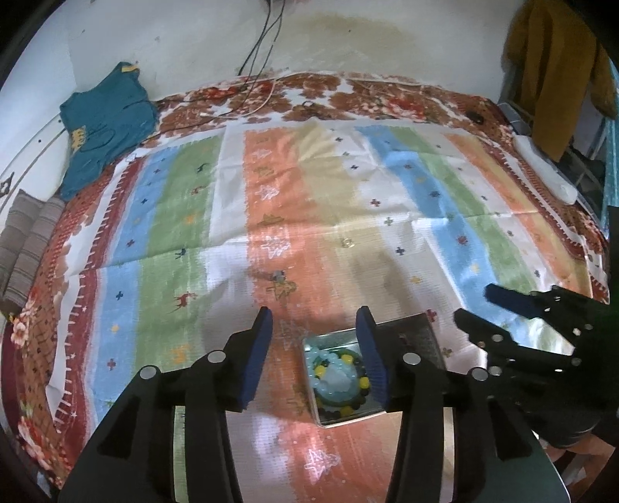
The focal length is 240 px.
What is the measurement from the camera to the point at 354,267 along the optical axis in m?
0.345

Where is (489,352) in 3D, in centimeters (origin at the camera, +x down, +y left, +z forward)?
(5.9, -10.6, 10.5)

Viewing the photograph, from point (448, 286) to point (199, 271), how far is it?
14.58 inches

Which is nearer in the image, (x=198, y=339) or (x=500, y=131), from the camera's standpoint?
(x=198, y=339)

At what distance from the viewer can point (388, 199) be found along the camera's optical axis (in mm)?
429

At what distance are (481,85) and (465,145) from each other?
0.631 meters

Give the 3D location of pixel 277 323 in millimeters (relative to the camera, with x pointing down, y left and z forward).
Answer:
(85, 45, 287)

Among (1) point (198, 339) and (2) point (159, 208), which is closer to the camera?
(1) point (198, 339)

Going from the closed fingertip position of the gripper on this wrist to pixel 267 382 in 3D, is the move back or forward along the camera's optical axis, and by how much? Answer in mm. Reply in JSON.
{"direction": "forward", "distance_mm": 108}

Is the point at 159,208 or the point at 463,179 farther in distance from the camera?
the point at 463,179

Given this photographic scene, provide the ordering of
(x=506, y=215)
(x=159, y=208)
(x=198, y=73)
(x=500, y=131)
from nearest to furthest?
(x=159, y=208), (x=506, y=215), (x=198, y=73), (x=500, y=131)

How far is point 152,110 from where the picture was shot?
1.957 feet

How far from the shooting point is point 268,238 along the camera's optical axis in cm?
35.9

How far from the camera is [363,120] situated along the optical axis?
2.120 feet

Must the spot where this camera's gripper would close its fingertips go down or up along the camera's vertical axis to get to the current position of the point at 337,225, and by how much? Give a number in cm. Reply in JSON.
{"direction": "up", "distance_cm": 8.3}

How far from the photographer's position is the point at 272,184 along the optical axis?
0.441 meters

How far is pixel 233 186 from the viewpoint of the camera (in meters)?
0.431

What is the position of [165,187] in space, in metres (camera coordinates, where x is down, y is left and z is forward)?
(-0.149, 0.323, 0.431)

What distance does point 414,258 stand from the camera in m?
0.352

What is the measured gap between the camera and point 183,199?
0.407 m

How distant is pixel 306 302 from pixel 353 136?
46.8 centimetres

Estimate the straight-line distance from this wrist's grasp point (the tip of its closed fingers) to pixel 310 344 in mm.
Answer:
121

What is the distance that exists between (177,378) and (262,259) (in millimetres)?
278

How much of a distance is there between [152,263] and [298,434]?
0.321 meters

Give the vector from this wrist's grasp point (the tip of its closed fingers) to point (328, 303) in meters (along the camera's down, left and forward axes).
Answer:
(0.030, -0.020, 0.181)

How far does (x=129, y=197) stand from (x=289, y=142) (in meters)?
0.409

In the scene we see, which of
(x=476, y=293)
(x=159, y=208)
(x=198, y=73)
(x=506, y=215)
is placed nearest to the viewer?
(x=476, y=293)
